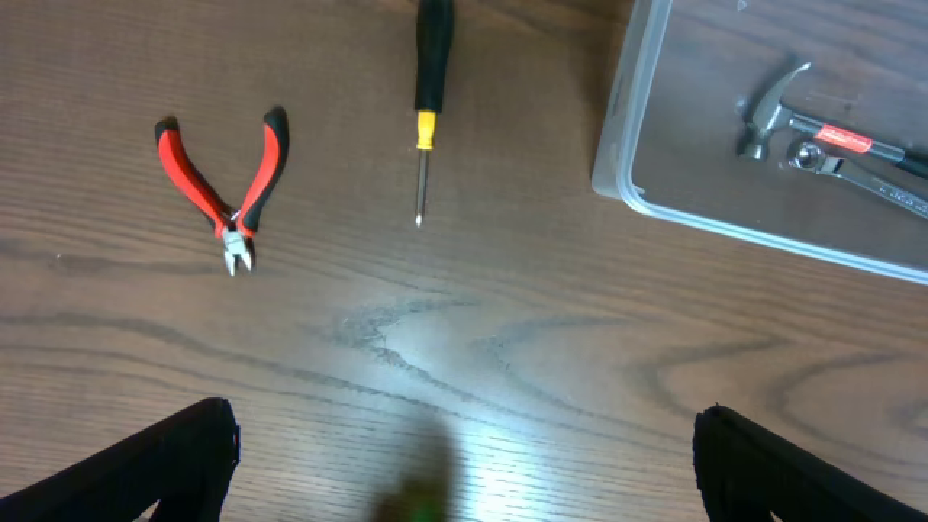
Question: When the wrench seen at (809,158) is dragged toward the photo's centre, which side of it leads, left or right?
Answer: left

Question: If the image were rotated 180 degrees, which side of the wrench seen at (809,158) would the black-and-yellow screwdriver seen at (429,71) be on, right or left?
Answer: right

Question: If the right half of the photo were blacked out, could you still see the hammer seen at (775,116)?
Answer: no

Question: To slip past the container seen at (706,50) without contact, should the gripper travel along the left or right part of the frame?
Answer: left

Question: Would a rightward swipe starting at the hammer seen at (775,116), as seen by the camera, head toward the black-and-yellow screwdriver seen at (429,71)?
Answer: no

